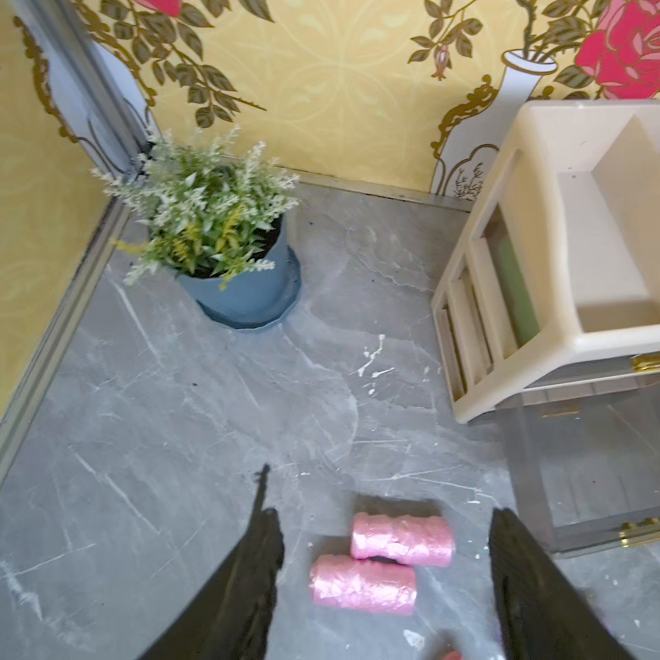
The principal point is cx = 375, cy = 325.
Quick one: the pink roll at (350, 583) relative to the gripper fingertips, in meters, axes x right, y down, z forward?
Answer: -0.028, 0.179, 0.249
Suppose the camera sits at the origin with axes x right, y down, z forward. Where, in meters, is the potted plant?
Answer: -0.146, -0.095, 0.318
